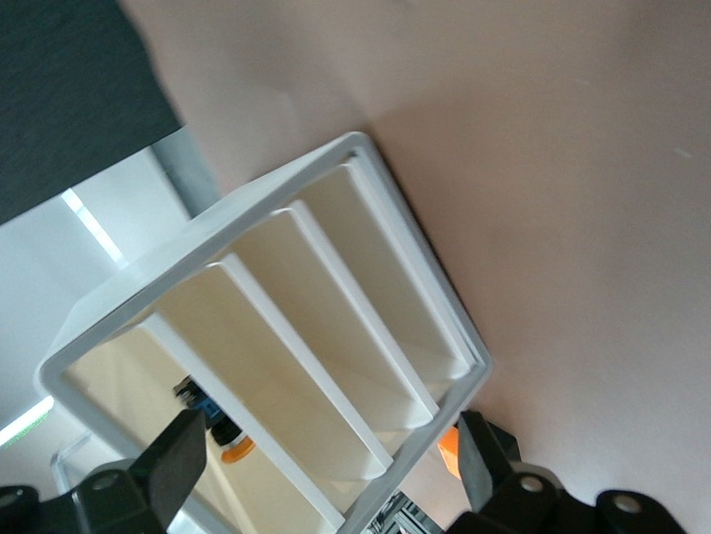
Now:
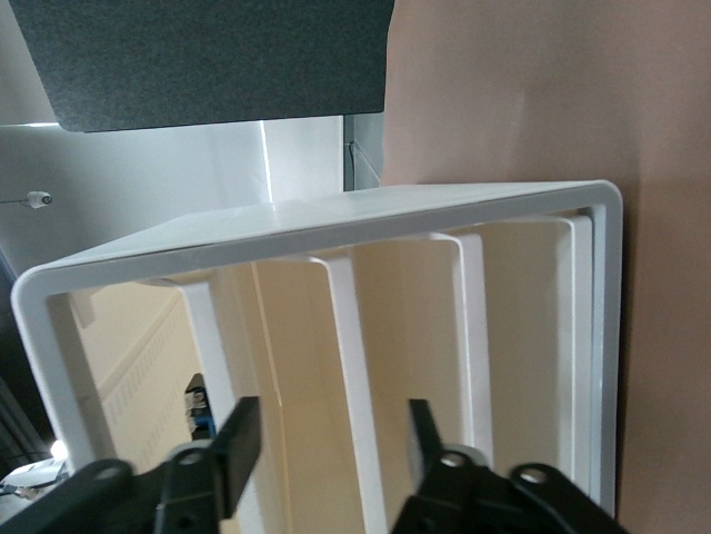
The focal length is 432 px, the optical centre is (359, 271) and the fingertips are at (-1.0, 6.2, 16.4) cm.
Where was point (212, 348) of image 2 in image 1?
[187, 356]
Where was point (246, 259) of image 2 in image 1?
[167, 288]
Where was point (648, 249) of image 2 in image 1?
[397, 158]
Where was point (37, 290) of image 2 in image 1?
[52, 375]
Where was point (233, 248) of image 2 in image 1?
[156, 286]
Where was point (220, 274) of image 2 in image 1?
[159, 304]
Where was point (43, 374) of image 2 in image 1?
[86, 423]
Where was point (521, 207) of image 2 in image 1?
[316, 169]
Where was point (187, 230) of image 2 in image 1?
[105, 299]
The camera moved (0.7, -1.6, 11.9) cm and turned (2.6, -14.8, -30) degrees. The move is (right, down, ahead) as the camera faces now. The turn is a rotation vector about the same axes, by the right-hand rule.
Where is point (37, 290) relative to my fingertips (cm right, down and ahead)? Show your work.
In image 1: (52, 375)
Lens distortion: small
Without the rotation = (52, 375) rotated by (-2.6, 14.8, 30) degrees = (179, 260)
Parallax in x = 179 - 37 = 142 px
Pixels from centre = 179 - 359 = -180 px
Depth = (focal length * move right - pixels from centre * move ahead) / parallax = (432 * 0.7 - (-180) * 11.9) / 142 = (302.4 - (-2142)) / 142 = 2444.4 / 142 = 17.2 cm
Right of the camera: about -13.0 cm
Down from the camera: about 0.8 cm
From the fingertips = (right, down, depth) - fingertips = (-13.0, 0.8, 17.2) - (-1.0, 6.2, 16.4) = (-12.0, -5.4, 0.8) cm
Between the fingers? no
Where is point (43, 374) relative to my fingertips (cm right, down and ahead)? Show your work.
In image 1: (86, 423)
Lens distortion: small
Without the rotation = (86, 423) rotated by (-2.6, 14.8, 30) degrees = (180, 311)
Parallax in x = 180 - 43 = 137 px
Pixels from centre = 180 - 359 = -179 px
Depth = (focal length * move right - pixels from centre * move ahead) / parallax = (432 * 0.7 - (-179) * 11.9) / 137 = (302.4 - (-2130.1)) / 137 = 2432.5 / 137 = 17.8 cm
Right of the camera: about -13.2 cm
Down from the camera: about 4.3 cm
From the fingertips = (right, down, depth) - fingertips = (-13.2, 4.3, 17.8) - (-1.0, 6.2, 16.4) = (-12.2, -1.9, 1.4) cm
Between the fingers? no
